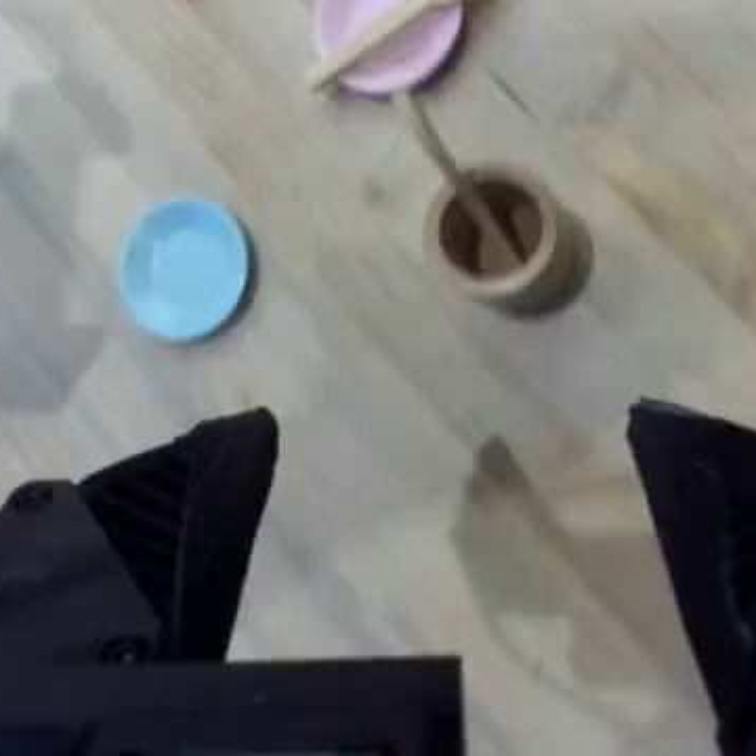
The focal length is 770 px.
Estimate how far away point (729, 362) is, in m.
0.346
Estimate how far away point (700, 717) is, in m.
0.348
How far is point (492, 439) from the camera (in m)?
0.374
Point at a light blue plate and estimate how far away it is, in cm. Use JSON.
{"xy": [183, 253], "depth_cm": 41.8}
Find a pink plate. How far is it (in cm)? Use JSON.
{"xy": [404, 61], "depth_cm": 38.4}
